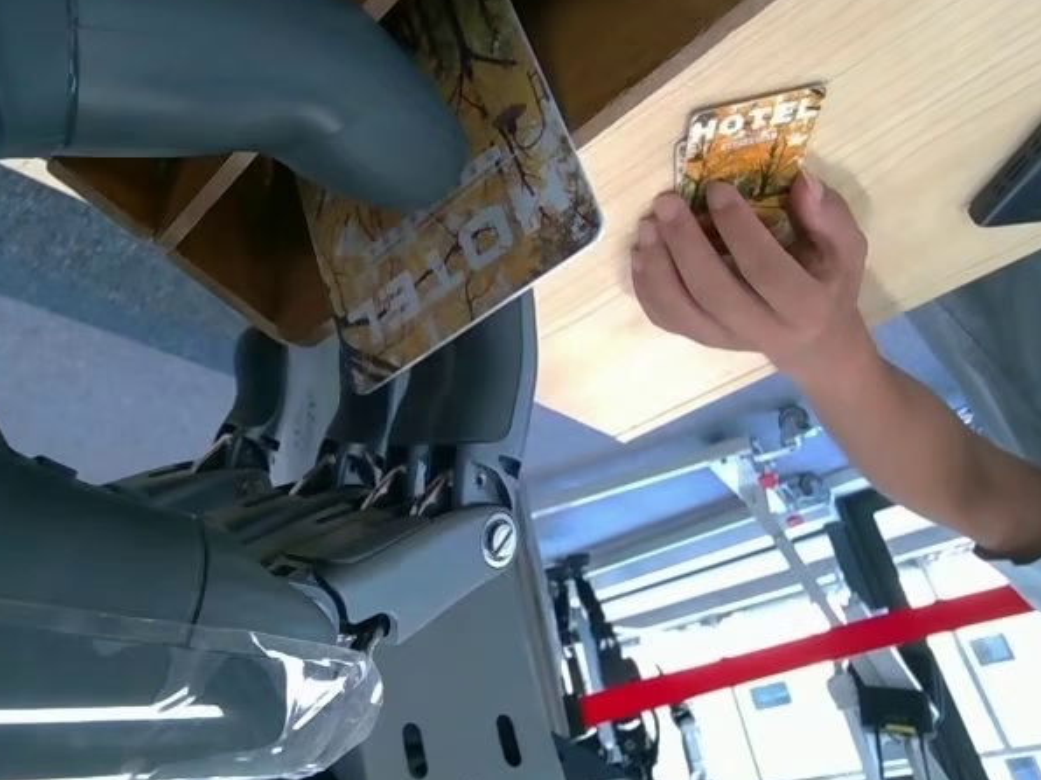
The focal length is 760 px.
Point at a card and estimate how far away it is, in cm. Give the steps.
Position in the image: (744, 144)
Opposite edges: (677, 178), (800, 165)
Apparent size = √((800 − 677)² + (178 − 165)²) = 124 px
True size ≈ 5.5 cm
Depth = focal length × true size / apparent size = 760 × 5.5 / 124 = 33.7 cm
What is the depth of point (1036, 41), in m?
0.291
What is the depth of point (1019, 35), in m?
0.288
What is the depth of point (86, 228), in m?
1.347
